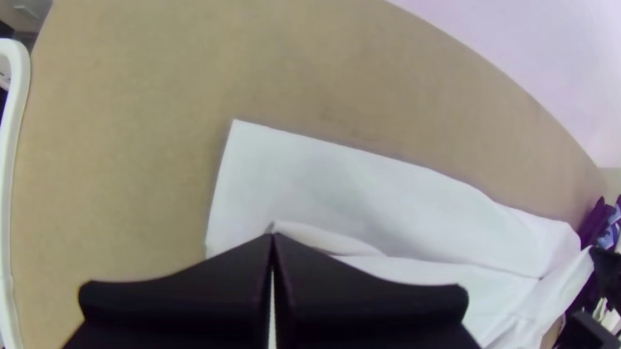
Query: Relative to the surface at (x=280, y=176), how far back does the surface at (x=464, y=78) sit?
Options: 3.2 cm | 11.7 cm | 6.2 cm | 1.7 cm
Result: 6.2 cm
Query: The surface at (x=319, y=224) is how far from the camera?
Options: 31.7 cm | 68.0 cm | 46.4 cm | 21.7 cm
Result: 21.7 cm
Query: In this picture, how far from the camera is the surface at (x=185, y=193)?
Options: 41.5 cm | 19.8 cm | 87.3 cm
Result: 19.8 cm
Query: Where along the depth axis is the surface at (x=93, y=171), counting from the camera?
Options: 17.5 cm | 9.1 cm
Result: 17.5 cm
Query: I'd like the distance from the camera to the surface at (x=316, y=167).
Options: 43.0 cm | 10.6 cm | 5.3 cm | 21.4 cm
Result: 21.4 cm
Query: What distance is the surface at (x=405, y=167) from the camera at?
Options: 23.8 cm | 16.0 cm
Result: 23.8 cm
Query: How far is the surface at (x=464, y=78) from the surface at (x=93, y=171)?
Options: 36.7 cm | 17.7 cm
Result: 36.7 cm
